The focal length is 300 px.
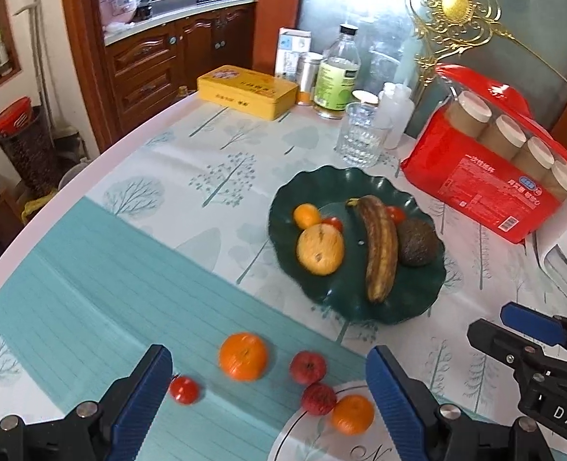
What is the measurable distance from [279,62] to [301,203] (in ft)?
1.265

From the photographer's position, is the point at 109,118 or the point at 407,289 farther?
the point at 109,118

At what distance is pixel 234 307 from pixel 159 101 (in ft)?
4.772

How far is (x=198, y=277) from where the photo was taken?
1.055 ft

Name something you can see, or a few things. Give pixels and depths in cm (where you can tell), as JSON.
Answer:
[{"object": "ribbed drinking glass", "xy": [363, 133]}, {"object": "green label", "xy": [336, 74], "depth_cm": 49.8}, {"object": "small red cherry tomato", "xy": [185, 388], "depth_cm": 22.7}, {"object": "desk", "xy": [150, 252], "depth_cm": 33.2}, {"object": "dark green scalloped plastic plate", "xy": [428, 292], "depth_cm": 33.2}, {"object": "yellow tin box", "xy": [247, 91], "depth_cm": 51.4}]

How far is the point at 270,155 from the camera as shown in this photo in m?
0.471

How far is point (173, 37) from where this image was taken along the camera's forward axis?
4.039ft

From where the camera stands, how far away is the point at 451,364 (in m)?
0.297

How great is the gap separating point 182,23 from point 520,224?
1638 millimetres

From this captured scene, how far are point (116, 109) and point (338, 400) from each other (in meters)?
1.335

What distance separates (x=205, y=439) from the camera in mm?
218

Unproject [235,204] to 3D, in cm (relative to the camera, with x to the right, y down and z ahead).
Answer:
(-6.3, -3.5, 39.4)

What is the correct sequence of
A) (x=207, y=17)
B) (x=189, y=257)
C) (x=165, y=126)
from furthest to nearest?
(x=207, y=17), (x=165, y=126), (x=189, y=257)

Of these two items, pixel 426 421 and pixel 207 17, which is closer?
pixel 426 421

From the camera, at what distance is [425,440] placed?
0.060 m

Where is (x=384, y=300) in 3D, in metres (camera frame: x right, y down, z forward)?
(0.119, 0.079, 0.329)

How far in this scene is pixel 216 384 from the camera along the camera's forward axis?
25.3 centimetres

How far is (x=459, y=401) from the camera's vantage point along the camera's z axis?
0.880 feet
